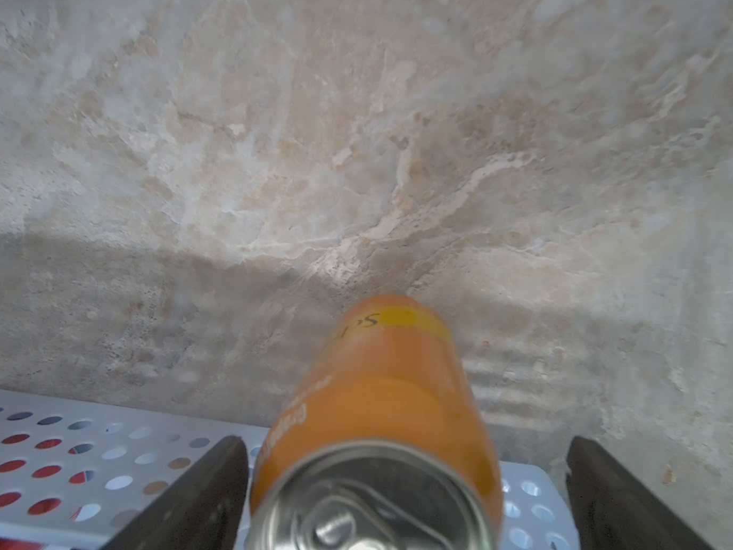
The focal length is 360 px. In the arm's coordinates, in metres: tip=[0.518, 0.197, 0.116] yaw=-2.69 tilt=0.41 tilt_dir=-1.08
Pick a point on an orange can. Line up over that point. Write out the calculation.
Orange can: pixel (375, 410)
Where the gripper would land: (408, 454)
Gap right in the picture ≈ -0.007 m
Gap up in the picture ≈ 0.017 m
Picture right, in the arm's axes = (cos(yaw), sin(yaw)) = (cos(-2.69), sin(-2.69)) = (-0.900, -0.436)
Picture up, in the arm's axes = (-sin(yaw), cos(yaw)) = (0.436, -0.900)
Move = gap right × picture right + gap up × picture up = -0.007 × (-0.900, -0.436) + 0.017 × (0.436, -0.900) = (0.014, -0.012) m
Goal = tip + move = (0.518, 0.197) + (0.014, -0.012) = (0.532, 0.185) m
Distance to move = √(0.014² + (-0.012)²) = 0.018 m
Lined up already (within 0.02 m)? 0.018 < 0.02, so yes
